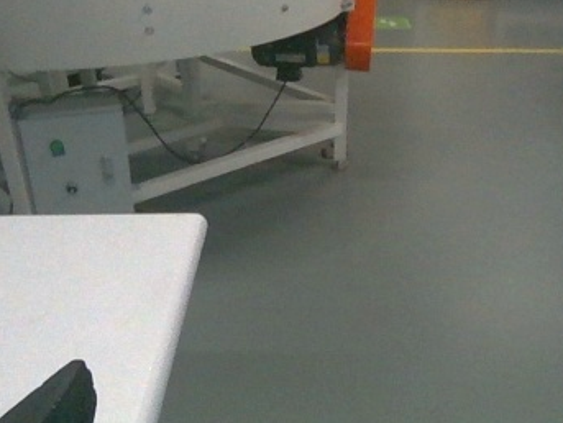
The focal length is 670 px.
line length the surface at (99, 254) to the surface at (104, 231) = 39 millimeters
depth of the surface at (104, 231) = 633 millimeters
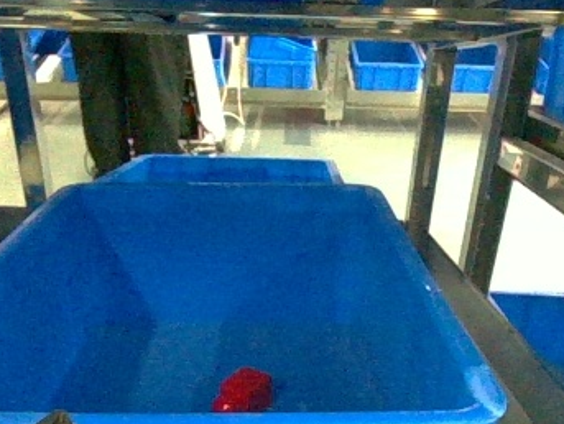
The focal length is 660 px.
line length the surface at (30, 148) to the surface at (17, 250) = 621 millimeters
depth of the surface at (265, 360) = 660 millimeters
